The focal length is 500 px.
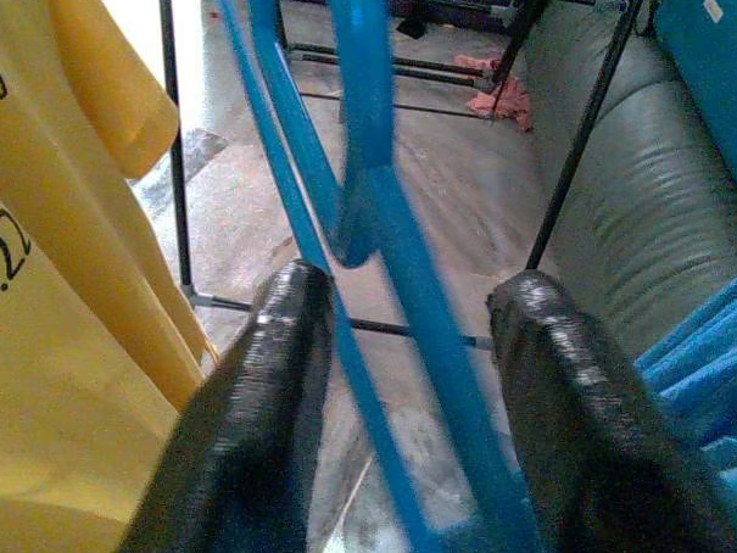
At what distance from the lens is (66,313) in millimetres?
242

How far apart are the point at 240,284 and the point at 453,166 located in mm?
536

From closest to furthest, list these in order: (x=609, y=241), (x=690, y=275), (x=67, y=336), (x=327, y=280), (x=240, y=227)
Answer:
1. (x=327, y=280)
2. (x=67, y=336)
3. (x=690, y=275)
4. (x=609, y=241)
5. (x=240, y=227)

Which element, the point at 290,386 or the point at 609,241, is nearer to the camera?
the point at 290,386

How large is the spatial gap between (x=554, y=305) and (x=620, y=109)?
0.737m

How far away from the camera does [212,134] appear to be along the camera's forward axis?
1104mm

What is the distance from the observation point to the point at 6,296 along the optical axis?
0.199m

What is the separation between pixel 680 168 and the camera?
0.582 meters

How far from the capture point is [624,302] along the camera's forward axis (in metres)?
0.620

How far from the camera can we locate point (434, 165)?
109.4 cm

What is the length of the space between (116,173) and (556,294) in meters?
0.351

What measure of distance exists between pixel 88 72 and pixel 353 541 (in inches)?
25.21

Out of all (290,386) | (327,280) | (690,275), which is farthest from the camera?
(690,275)

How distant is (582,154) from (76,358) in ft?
2.353

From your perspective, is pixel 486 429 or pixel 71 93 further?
pixel 71 93

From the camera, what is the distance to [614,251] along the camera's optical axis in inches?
25.60

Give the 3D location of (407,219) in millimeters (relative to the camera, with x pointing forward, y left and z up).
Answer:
(89, -7, 10)

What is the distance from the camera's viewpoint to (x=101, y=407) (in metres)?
0.273

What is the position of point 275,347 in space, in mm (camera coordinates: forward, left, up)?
(69, 13, -10)

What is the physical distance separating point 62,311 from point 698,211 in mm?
598

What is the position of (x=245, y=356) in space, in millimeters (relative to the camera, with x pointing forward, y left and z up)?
(68, 17, -11)

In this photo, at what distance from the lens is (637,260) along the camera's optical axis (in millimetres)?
597

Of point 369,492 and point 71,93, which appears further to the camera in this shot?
point 369,492
